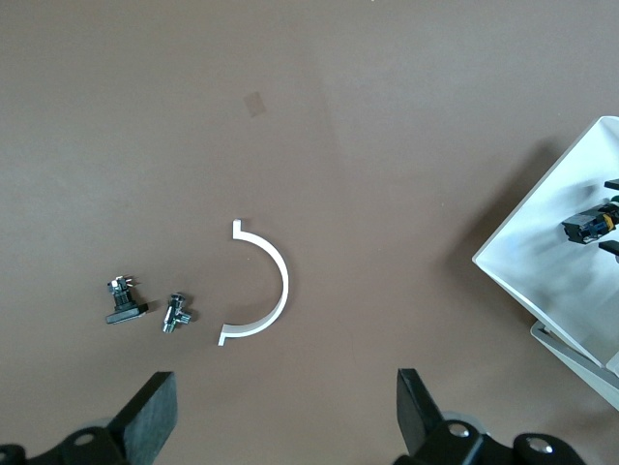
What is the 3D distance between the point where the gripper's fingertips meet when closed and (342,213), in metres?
0.42

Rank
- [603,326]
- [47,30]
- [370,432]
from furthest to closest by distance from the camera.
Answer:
1. [370,432]
2. [603,326]
3. [47,30]

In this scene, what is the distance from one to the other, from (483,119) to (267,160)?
32.4 cm

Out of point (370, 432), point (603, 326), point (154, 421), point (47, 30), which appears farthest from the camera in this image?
point (370, 432)

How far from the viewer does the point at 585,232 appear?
483mm

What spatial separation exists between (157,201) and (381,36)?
0.40 metres

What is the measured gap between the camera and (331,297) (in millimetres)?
588

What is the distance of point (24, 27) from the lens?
0.49 meters

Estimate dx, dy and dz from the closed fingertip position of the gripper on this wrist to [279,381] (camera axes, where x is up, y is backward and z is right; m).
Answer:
(-0.173, -0.445, -0.044)

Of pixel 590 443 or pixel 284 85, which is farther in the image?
pixel 590 443

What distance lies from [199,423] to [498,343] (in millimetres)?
513

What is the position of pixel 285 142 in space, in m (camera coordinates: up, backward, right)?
(0.135, -0.541, -0.038)

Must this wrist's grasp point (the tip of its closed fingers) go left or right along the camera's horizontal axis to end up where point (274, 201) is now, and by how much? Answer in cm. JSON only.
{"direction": "left", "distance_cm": 4.6}

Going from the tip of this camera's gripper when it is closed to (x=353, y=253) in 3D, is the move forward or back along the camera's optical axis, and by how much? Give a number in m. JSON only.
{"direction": "forward", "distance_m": 0.413}

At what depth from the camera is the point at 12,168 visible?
52.5 cm

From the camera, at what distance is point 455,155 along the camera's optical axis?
55.8 centimetres

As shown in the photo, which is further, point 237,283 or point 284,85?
point 237,283

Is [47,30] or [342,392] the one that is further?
[342,392]

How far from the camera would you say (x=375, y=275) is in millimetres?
586

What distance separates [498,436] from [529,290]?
0.965ft

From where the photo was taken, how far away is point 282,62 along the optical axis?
0.52m

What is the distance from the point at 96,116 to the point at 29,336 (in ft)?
1.15

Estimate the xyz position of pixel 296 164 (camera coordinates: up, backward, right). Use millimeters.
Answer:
(106, -547, -23)

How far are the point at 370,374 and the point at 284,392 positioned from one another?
5.70 inches

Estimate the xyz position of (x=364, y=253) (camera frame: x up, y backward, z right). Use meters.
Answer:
(-0.025, -0.578, 0.079)

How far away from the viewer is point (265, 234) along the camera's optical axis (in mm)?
564

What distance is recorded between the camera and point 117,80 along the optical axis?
51.2 centimetres
